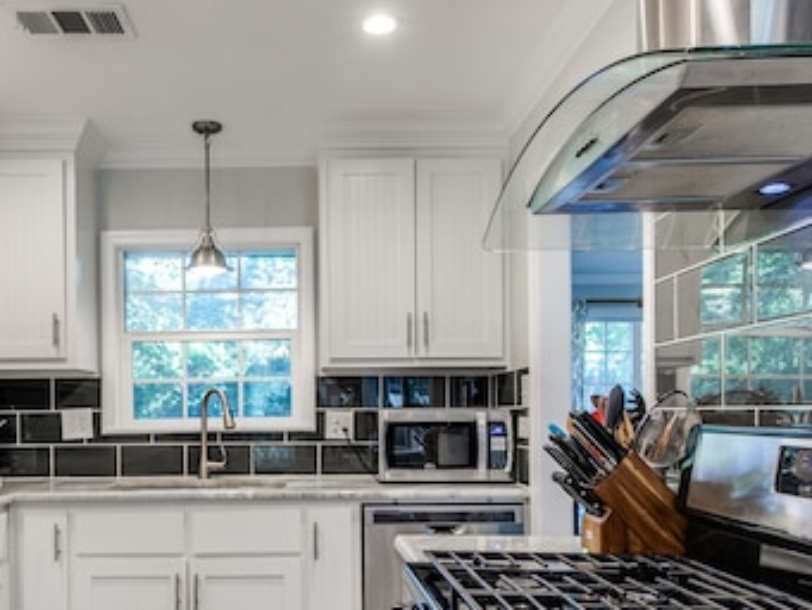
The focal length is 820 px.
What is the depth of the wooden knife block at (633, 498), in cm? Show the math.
Endpoints: (582, 523), (686, 523)
True size ≈ 19.7 cm
Size in pixels = 686 − 582 = 104 px
Distance from the camera = focal length × true size / size in pixels = 820 × 19.7 / 104 = 155.3 cm
